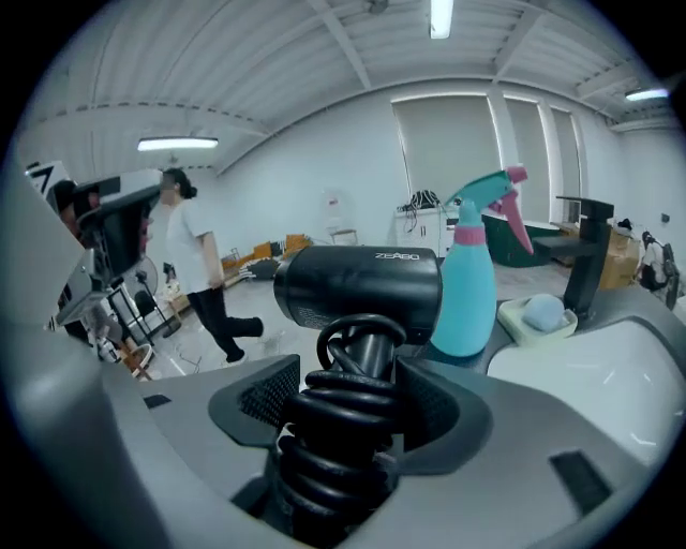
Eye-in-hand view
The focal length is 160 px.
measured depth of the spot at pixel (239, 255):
479.8 cm
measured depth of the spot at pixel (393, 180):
268.1 cm
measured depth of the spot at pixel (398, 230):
226.9 cm
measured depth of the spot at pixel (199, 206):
345.1 cm
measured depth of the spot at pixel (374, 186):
282.7 cm
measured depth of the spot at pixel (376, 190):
285.1 cm
